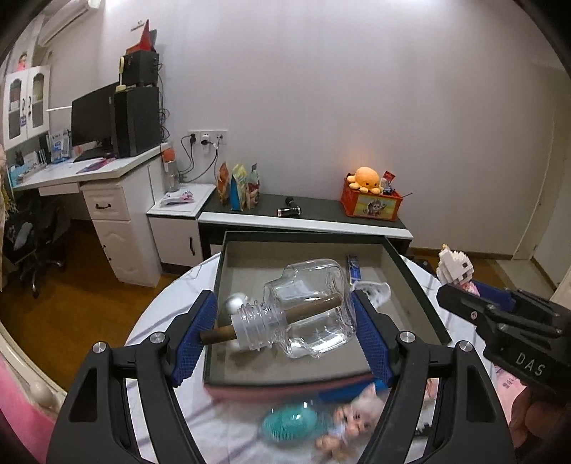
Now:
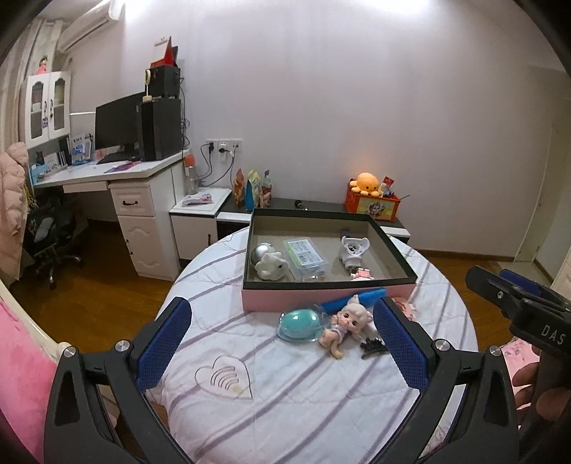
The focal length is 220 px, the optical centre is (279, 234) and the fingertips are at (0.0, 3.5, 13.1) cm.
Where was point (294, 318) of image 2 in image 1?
[283, 421]
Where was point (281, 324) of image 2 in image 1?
[264, 426]
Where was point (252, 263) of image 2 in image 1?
[222, 325]
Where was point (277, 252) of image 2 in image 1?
[257, 308]
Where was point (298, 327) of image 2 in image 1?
[288, 433]
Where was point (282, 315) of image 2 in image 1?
[266, 414]
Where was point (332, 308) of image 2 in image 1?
[335, 398]
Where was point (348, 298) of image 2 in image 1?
[359, 390]
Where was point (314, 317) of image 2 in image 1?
[310, 417]
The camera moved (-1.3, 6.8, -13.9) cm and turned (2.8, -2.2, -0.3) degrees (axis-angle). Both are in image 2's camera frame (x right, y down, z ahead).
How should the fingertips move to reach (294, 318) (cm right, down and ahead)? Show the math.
Match in image 1: (283, 421)
Lens distortion: too large to triangulate
Estimated depth ≈ 27.5 cm
Right of the camera ≈ 1.9 cm
Down from the camera ≈ 11.0 cm
From the fingertips = (right, down, depth) - fingertips = (1.9, 11.0, 27.5) - (0.0, 3.5, 13.1) = (1.9, 7.5, 14.4) cm
Between the fingers? no
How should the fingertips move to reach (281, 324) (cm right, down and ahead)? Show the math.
Match in image 1: (264, 426)
Lens distortion: too large to triangulate
Estimated depth ≈ 27.5 cm
Right of the camera ≈ 0.2 cm
Down from the camera ≈ 11.8 cm
From the fingertips = (right, down, depth) - fingertips = (0.2, 11.8, 27.5) - (0.0, 3.5, 13.1) = (0.2, 8.3, 14.4) cm
Between the fingers? no
